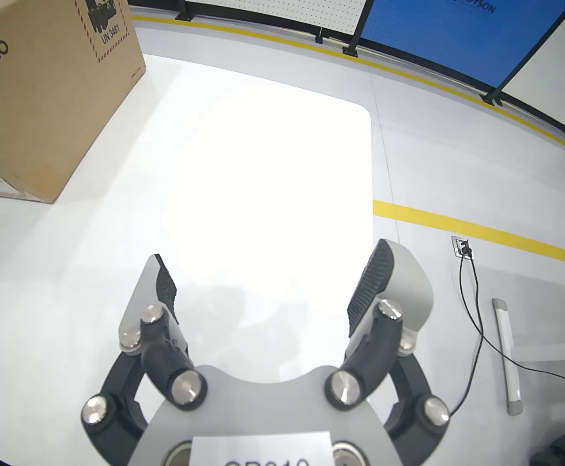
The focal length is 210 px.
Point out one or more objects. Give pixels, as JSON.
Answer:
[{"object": "black cable", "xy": [461, 282]}]

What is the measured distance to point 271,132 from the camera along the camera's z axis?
34.0 cm

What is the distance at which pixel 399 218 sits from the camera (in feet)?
3.518

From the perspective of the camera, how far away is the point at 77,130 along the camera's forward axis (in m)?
0.255

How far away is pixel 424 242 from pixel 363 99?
1287 mm

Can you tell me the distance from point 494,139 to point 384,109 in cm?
111.7

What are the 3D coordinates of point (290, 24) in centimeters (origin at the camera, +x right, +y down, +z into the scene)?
(14.5, -182.5, 175.7)

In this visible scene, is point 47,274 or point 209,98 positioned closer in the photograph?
point 47,274

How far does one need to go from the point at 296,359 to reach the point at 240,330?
6.0 cm

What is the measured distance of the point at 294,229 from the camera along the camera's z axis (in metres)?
0.268

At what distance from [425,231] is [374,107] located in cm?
113.8

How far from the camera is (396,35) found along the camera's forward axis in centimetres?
169.4

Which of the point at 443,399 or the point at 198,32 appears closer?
the point at 443,399

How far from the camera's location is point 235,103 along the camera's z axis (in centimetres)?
35.9

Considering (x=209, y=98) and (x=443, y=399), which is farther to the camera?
(x=443, y=399)

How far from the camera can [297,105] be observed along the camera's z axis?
383mm

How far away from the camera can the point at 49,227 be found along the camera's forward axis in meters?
0.228

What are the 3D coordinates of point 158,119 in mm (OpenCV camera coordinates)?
(-176, -169, 317)
